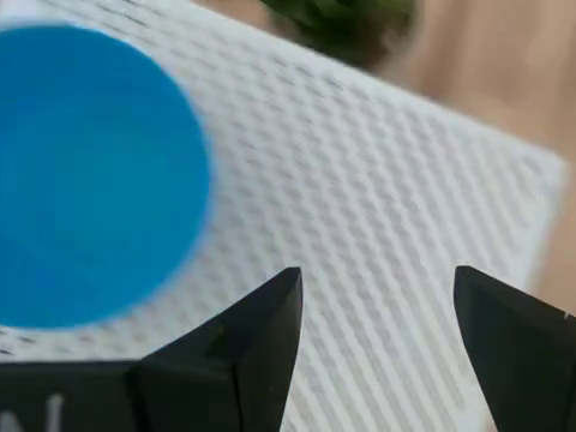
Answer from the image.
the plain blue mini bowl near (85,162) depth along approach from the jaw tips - 8.1cm
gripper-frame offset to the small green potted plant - left by 0.5cm, up by 8.7cm, forward by 19.6cm
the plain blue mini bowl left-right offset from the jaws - left by 13.2cm
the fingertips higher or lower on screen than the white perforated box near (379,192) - lower
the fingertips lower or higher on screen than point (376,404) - higher
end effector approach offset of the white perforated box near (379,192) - 11.0cm
